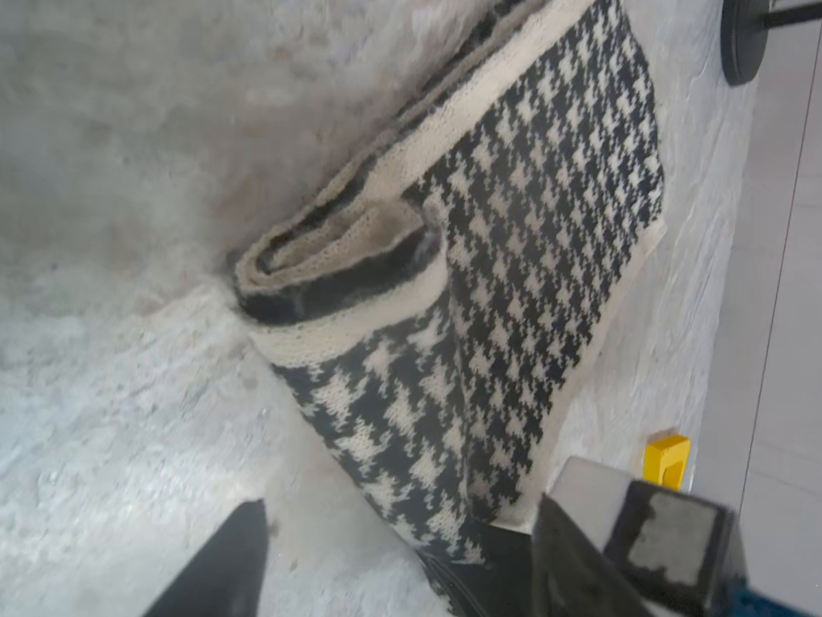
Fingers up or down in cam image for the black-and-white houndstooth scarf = Up.
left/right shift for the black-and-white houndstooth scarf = 1.0 inches right.
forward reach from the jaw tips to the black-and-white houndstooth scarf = 5.6 inches.
